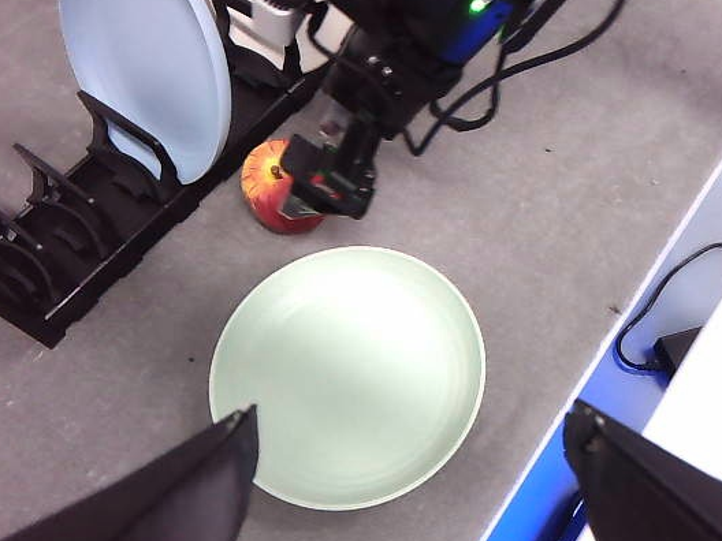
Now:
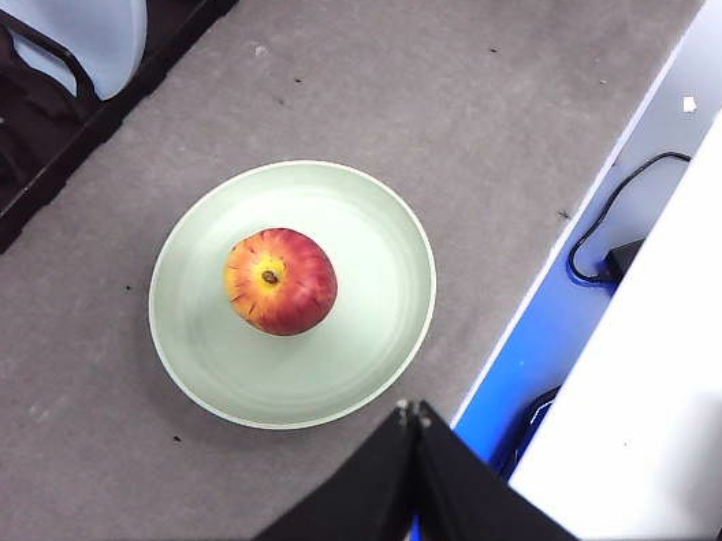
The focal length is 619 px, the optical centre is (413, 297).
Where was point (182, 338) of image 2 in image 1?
hidden
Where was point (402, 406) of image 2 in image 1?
on the gripper
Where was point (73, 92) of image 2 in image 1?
[157, 176]
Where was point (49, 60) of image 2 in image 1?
[139, 147]
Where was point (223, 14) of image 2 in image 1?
[297, 110]
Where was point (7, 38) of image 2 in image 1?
[102, 126]
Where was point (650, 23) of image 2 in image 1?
[701, 129]
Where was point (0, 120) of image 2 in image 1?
[91, 200]
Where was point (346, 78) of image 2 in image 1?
[407, 171]
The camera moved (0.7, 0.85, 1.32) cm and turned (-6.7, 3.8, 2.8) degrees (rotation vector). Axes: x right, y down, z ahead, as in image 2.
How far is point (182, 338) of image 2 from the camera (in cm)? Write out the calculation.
In image 1: hidden, so can't triangulate
Estimated depth ~ 43.5 cm
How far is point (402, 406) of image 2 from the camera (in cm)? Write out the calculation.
In image 1: it moves with the camera, so can't triangulate
Estimated depth ~ 12.7 cm
